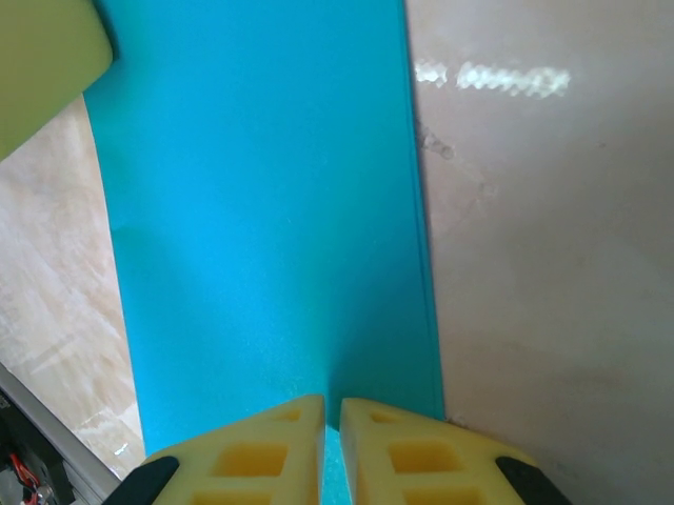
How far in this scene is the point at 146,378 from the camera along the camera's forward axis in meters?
0.147

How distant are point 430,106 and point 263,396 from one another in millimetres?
82

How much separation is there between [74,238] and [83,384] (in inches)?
3.54

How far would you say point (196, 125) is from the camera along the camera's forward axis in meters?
0.089

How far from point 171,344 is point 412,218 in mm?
96

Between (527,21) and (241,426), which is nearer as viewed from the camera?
(527,21)

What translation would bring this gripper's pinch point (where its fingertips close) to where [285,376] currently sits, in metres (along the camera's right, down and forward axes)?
(-0.013, -0.007, 0.006)

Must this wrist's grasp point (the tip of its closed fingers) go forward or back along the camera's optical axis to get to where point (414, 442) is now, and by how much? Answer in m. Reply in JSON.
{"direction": "back", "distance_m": 0.023}

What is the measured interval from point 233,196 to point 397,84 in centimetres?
4.4

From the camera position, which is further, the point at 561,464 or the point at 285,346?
the point at 285,346

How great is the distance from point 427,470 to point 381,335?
25 millimetres

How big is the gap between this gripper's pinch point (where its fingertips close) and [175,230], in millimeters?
61

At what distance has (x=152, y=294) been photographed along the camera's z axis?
126 millimetres

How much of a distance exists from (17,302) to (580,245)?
0.859ft

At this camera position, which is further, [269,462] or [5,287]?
[5,287]

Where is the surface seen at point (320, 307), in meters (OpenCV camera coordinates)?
(-0.003, 0.010, 0.085)

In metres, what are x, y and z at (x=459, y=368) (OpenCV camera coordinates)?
(0.021, 0.019, 0.070)

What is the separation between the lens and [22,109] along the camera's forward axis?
0.230 feet

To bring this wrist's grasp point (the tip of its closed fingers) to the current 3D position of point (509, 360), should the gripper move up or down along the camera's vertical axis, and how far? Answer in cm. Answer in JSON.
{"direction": "up", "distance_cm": 1.9}

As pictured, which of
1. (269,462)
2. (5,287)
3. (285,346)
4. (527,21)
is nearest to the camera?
(527,21)

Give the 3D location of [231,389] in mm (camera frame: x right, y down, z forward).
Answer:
(-30, 37, 116)

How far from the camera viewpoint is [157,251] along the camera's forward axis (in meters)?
0.115

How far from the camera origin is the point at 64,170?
133mm

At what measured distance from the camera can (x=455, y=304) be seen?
0.219 feet

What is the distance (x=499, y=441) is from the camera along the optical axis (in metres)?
0.071

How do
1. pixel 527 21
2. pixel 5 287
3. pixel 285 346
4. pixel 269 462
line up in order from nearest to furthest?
pixel 527 21 < pixel 269 462 < pixel 285 346 < pixel 5 287

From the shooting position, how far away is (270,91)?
0.074 m
